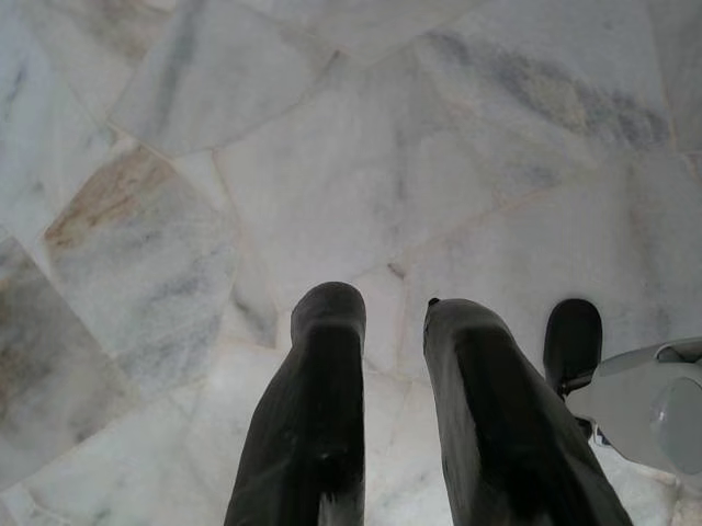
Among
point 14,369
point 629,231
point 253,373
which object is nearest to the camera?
point 629,231

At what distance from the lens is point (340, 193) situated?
0.71 metres

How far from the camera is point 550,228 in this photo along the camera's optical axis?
643 millimetres

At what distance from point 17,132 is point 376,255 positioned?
0.77m

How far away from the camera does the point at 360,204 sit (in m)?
0.70

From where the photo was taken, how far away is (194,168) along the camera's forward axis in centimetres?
77.1

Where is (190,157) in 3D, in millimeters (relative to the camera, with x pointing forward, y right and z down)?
(776, -288, -182)

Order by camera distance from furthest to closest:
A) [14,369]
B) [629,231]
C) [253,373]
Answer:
1. [14,369]
2. [253,373]
3. [629,231]

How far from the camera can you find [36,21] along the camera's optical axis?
90.7 cm

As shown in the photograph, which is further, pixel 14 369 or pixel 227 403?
pixel 14 369

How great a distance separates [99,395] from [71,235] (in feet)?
0.96

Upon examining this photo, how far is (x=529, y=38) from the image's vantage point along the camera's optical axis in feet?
2.24

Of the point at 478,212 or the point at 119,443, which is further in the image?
the point at 119,443

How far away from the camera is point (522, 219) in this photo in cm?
65.1

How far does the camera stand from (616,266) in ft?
2.04

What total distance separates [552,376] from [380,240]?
1.012 ft

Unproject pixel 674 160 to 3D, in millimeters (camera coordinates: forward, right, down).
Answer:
(623, 446, -142)

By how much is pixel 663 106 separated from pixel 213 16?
75.1cm

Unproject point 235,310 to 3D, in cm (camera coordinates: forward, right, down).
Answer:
(72.4, -19.5, 7.9)

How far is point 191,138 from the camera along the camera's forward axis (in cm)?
78.0

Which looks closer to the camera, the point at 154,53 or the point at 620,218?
the point at 620,218

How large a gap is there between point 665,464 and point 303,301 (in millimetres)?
338

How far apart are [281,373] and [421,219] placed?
62.2 cm
